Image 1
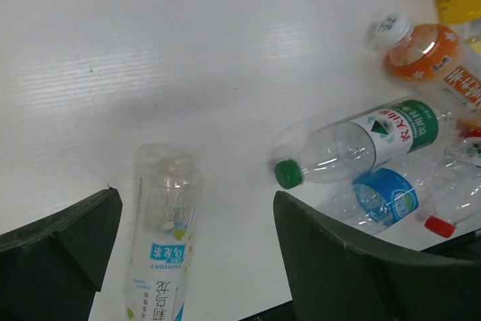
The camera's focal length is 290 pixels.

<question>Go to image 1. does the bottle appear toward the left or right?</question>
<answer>Right</answer>
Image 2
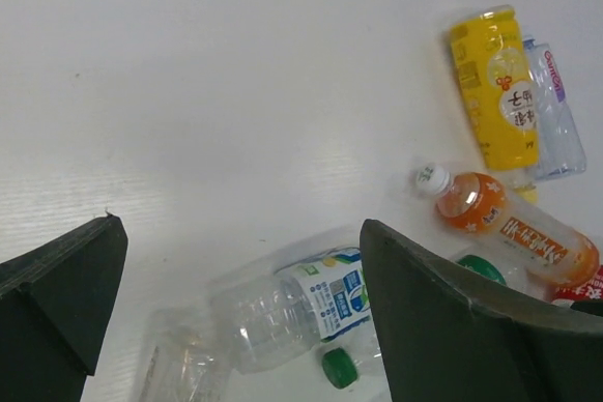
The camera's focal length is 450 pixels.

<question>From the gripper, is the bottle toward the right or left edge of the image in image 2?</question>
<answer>Right</answer>
